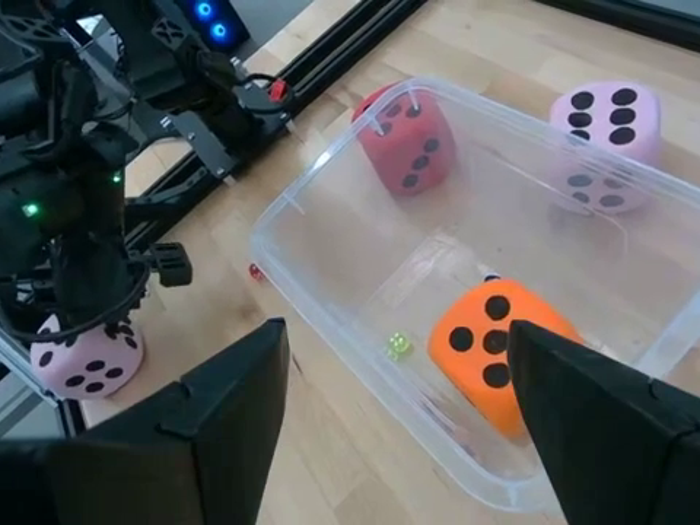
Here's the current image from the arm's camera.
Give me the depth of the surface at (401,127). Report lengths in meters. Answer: Somewhere near 0.39 meters.
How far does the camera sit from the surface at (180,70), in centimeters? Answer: Somewhere near 51 centimeters.
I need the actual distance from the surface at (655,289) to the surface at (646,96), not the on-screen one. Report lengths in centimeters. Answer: Best guess: 15 centimeters.
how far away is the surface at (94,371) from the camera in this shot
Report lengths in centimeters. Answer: I'd estimate 49 centimeters.
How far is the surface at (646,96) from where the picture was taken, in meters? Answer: Looks like 0.35 meters.
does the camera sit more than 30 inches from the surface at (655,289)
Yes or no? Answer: no
